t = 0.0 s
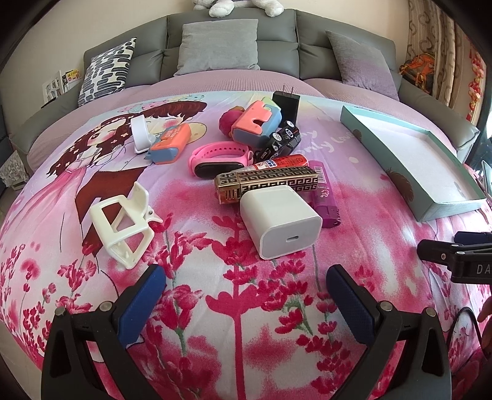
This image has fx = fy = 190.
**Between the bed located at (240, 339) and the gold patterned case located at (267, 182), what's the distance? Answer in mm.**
103

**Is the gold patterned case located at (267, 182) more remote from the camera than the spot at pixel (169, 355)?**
Yes.

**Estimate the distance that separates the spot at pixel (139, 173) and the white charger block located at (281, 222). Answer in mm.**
162

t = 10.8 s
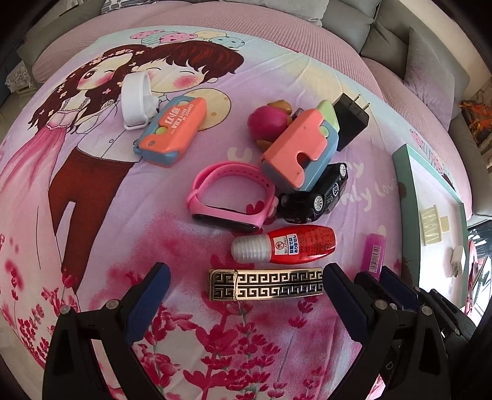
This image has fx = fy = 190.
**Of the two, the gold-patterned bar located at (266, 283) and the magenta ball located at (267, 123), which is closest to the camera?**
gold-patterned bar

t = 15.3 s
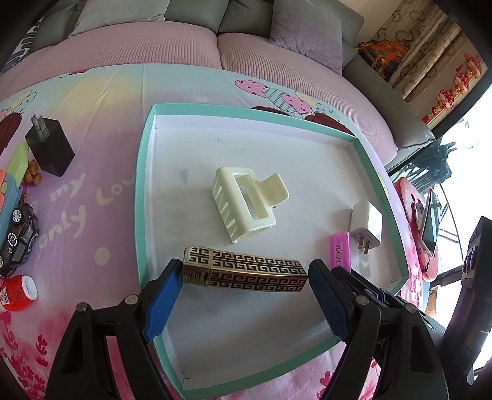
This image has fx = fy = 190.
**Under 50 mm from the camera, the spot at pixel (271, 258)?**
No.

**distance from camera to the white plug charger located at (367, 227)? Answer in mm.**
172

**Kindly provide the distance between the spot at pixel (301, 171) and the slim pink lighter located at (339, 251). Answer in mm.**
98

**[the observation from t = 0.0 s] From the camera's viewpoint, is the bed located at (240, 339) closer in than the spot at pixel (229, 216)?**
Yes.

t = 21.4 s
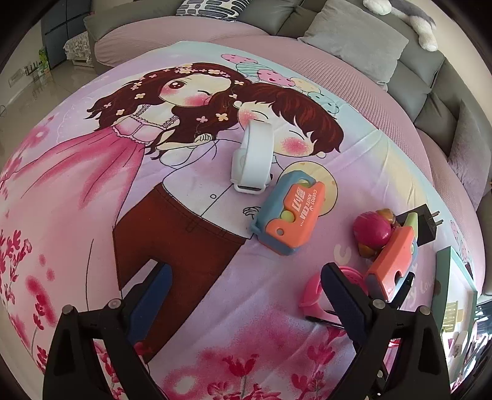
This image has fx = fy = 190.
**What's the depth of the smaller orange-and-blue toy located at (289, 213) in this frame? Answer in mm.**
133

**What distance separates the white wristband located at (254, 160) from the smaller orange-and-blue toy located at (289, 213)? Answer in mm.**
45

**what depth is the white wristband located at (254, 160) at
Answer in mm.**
129

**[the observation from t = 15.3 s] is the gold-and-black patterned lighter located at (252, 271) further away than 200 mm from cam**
No.

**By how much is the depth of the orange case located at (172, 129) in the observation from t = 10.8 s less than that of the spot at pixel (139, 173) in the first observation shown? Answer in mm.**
50

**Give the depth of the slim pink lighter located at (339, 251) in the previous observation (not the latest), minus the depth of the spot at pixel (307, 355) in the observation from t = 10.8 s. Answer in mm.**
59

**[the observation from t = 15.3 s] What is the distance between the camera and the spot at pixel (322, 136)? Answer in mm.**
241

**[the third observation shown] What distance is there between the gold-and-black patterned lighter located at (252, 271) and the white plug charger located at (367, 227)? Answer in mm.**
144

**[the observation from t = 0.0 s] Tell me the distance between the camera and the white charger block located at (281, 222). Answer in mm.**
102

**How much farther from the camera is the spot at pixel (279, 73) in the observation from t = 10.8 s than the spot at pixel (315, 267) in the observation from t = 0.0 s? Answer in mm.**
103

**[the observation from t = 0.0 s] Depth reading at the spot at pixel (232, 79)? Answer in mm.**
518

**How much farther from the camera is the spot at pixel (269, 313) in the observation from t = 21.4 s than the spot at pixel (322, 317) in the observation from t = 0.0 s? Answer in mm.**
26

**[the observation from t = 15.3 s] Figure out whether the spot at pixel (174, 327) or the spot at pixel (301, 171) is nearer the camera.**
spot at pixel (174, 327)

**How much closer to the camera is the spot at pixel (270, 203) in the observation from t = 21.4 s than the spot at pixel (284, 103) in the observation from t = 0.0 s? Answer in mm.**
101

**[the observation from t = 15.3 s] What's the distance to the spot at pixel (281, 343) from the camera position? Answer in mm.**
119

